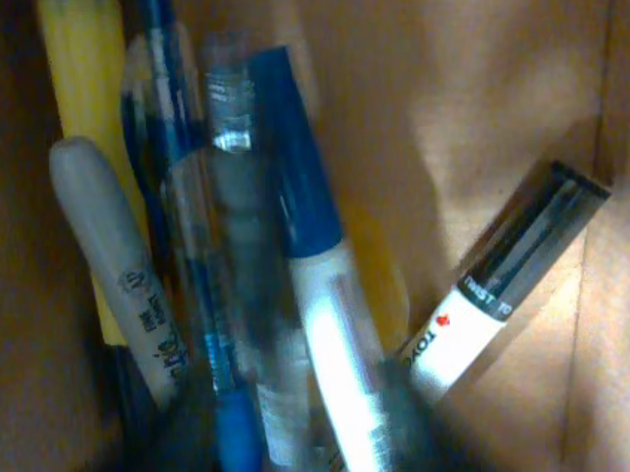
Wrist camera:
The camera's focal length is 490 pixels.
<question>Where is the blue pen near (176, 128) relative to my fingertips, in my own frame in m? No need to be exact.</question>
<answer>left by 0.03 m, then up by 0.04 m, then forward by 0.02 m</answer>
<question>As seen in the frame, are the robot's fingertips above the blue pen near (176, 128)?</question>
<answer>no</answer>
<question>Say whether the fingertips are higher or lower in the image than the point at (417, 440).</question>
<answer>higher</answer>
